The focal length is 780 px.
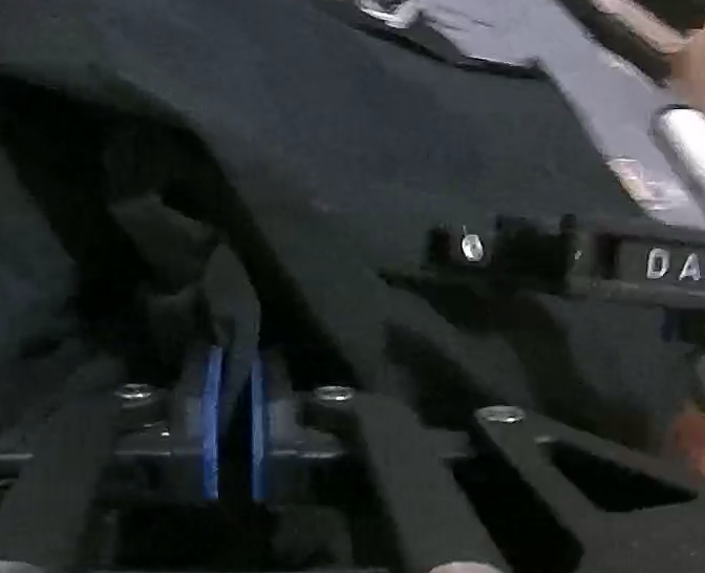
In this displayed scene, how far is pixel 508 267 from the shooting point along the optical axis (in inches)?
7.42

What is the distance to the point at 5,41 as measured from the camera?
19.6 cm

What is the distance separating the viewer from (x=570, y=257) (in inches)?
6.77

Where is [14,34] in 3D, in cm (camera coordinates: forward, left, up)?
(19.9, 9.5, 7.0)

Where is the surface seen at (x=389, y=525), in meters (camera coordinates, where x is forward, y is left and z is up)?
(0.077, -0.004, -0.024)

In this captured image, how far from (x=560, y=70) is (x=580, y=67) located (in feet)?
0.24

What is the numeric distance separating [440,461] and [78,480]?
4.0 centimetres

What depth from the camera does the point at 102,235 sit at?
0.21 m

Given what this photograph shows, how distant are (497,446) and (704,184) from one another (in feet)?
2.57

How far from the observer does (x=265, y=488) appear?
106 millimetres

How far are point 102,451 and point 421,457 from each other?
0.122ft

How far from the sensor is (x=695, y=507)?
75mm

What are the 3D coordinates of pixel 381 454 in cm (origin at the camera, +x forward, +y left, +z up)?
(9.2, -0.4, -2.0)

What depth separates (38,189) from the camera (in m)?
0.21

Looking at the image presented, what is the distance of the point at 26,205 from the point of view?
0.21 m

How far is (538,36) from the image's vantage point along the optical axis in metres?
0.77
